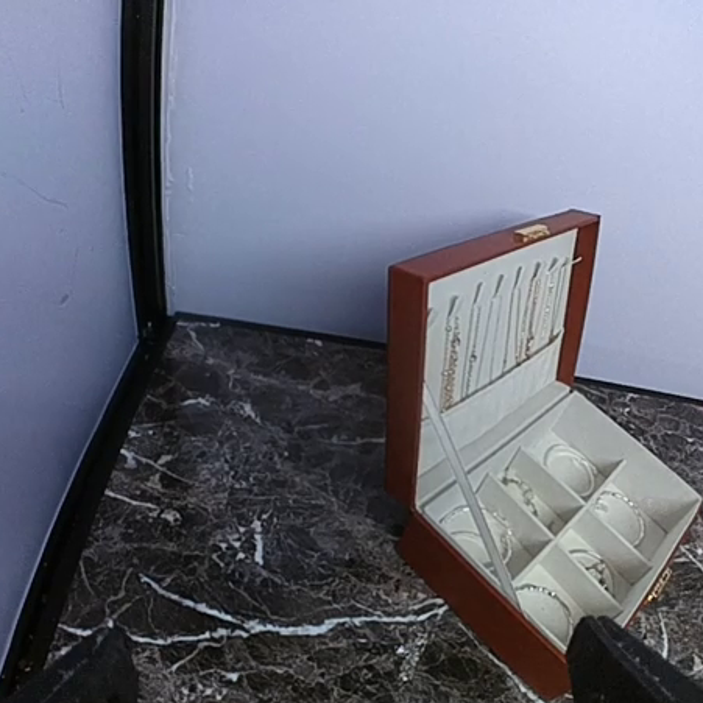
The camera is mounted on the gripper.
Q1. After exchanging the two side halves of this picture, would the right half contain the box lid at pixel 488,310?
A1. no

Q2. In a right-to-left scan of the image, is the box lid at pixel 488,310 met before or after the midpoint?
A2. before

